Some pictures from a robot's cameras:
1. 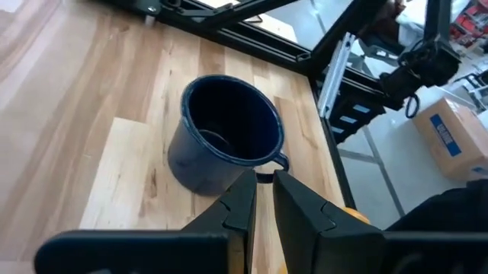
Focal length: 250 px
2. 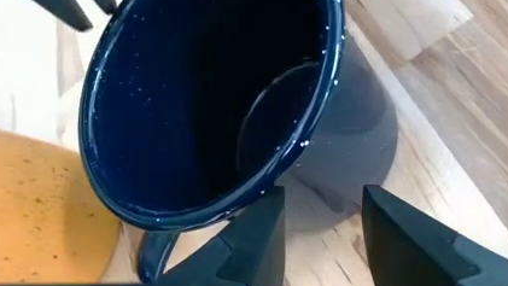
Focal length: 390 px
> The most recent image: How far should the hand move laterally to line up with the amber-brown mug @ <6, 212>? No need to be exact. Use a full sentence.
In the left-right direction, the amber-brown mug @ <6, 212> is displaced from the claw by 0.14 metres left.
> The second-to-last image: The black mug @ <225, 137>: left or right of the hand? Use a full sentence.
For alignment with the black mug @ <225, 137>, the direction of travel is left.
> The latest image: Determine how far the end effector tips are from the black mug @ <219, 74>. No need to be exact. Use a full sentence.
Distance from the claw tips to the black mug @ <219, 74> is estimated at 0.09 metres.
